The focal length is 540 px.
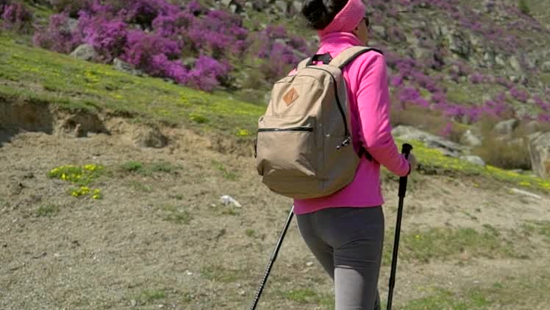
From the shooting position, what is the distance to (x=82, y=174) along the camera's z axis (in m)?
10.3

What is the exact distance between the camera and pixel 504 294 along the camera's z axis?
8.52 m

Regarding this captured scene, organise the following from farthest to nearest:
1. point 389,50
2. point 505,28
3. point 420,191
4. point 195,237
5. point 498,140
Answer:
point 505,28
point 389,50
point 498,140
point 420,191
point 195,237

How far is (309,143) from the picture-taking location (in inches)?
116

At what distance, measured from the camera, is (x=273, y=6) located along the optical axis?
147ft

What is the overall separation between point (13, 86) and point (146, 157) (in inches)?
128

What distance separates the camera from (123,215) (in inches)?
365

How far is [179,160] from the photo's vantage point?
39.5 feet

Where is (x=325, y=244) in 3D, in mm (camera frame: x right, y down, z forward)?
(315, 551, 3328)

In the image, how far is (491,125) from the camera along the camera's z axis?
31661 mm

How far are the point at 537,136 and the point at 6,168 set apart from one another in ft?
75.9

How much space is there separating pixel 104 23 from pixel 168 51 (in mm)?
2954

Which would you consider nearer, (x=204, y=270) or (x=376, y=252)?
(x=376, y=252)

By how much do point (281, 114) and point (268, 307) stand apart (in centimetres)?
441

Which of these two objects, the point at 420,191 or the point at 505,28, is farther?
the point at 505,28

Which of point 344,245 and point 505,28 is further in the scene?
point 505,28

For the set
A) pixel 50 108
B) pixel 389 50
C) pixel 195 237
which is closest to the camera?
pixel 195 237

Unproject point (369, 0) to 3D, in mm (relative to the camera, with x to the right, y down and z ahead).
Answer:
(9580, -15509, 54713)

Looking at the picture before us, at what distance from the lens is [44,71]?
1445 centimetres

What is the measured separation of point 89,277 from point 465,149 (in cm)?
2241

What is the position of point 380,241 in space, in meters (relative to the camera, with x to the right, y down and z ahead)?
(0.63, 0.52, 3.17)

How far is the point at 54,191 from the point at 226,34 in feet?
82.8

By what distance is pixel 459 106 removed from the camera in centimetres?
3645
